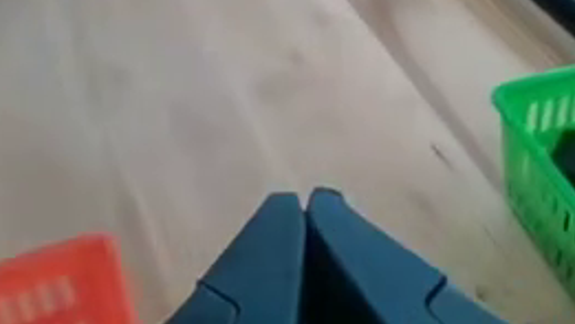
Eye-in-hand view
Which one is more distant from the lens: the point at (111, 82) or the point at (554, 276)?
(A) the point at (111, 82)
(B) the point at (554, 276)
A
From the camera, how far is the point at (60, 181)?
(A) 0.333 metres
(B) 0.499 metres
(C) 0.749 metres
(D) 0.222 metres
A
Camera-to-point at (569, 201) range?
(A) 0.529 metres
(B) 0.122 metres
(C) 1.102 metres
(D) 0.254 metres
D
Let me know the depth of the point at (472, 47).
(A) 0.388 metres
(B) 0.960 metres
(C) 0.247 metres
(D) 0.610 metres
A
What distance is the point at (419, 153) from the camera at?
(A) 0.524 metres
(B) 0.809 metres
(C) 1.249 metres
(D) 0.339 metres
D
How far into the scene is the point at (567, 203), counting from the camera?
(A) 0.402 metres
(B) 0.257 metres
B
